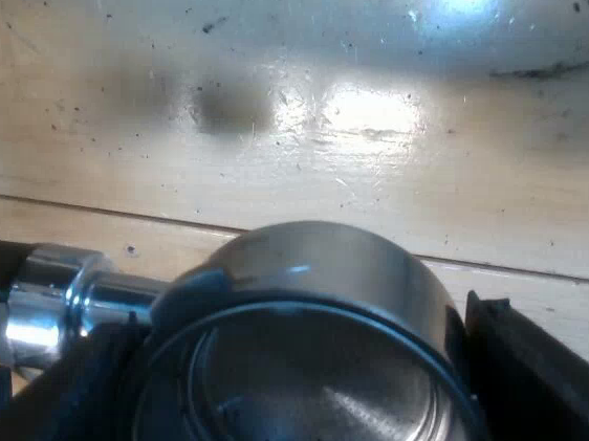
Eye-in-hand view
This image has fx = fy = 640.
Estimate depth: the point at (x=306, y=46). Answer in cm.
about 22.8 centimeters
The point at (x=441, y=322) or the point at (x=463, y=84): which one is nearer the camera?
the point at (x=441, y=322)
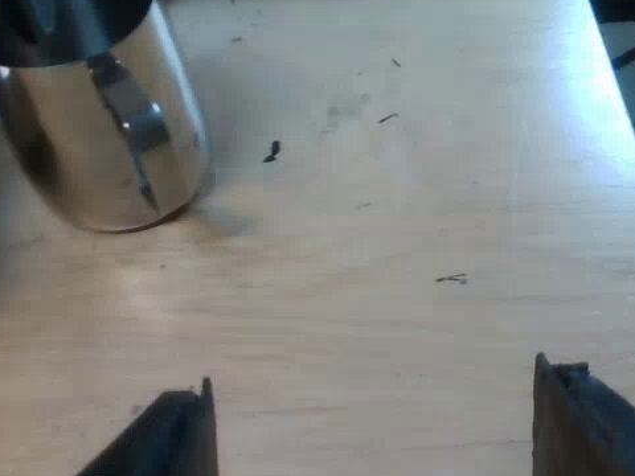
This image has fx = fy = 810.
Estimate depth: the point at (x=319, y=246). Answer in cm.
about 34.0 centimeters
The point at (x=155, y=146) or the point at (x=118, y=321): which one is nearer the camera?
the point at (x=155, y=146)
